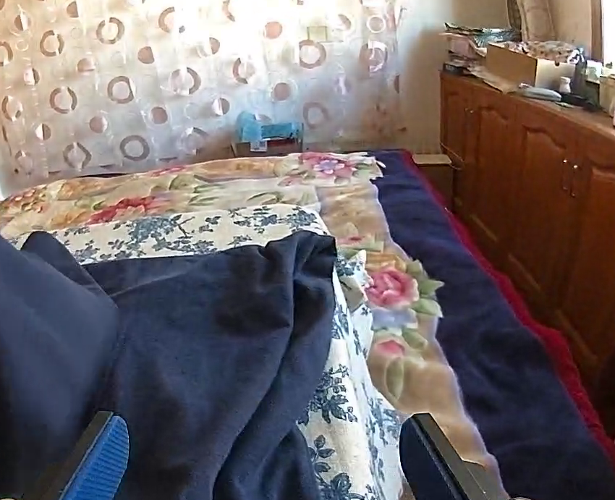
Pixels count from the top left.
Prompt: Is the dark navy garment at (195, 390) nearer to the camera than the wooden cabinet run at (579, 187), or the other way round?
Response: The dark navy garment.

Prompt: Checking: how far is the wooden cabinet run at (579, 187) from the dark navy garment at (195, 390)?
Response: Roughly 1.23 m.

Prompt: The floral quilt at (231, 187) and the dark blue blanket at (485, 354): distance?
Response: Roughly 0.87 m.

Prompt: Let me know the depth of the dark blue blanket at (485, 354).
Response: Roughly 0.61 m.

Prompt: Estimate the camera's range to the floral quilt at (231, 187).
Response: Roughly 1.26 m.

